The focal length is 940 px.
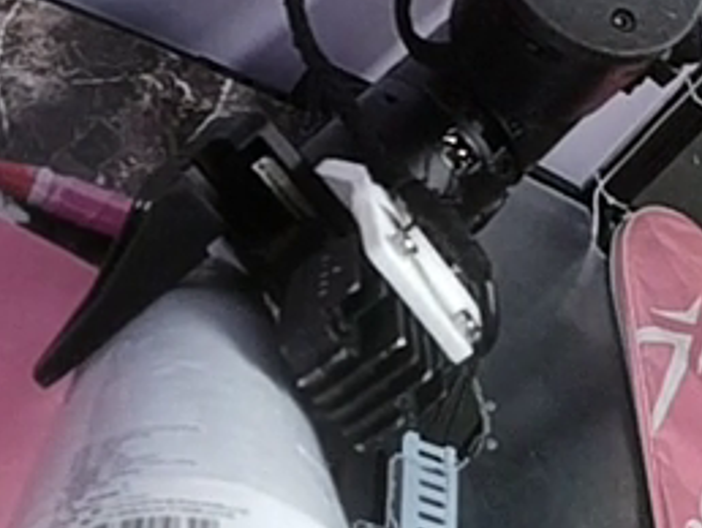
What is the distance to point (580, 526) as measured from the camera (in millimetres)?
588

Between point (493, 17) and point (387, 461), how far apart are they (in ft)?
1.15

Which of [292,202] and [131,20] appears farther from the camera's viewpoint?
[131,20]

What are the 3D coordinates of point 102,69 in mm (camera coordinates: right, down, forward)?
(-172, -139, 632)

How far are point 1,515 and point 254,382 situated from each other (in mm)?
256

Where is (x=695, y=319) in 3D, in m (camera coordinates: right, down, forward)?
(0.303, 0.045, 0.784)

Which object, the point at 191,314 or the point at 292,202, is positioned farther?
the point at 292,202

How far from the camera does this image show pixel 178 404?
6.57 inches

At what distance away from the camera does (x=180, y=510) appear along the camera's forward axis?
0.12 metres

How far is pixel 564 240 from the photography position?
0.79 metres

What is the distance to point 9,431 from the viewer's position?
42.2cm

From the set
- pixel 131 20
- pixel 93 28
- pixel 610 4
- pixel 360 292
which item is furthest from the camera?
pixel 131 20

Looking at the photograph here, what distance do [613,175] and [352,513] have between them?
46.2 centimetres

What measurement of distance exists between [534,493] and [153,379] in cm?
45.0

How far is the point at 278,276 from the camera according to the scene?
257 millimetres

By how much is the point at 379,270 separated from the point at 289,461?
0.06m

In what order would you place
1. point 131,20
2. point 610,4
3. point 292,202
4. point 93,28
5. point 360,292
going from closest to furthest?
point 360,292
point 610,4
point 292,202
point 93,28
point 131,20

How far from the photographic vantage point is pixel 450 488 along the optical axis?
550mm

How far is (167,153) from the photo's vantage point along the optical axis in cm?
61.1

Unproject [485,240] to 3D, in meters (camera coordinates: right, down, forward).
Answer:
(0.105, -0.018, 0.728)

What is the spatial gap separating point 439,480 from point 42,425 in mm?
241

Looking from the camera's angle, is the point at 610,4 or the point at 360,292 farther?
the point at 610,4

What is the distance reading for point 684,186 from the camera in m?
2.96
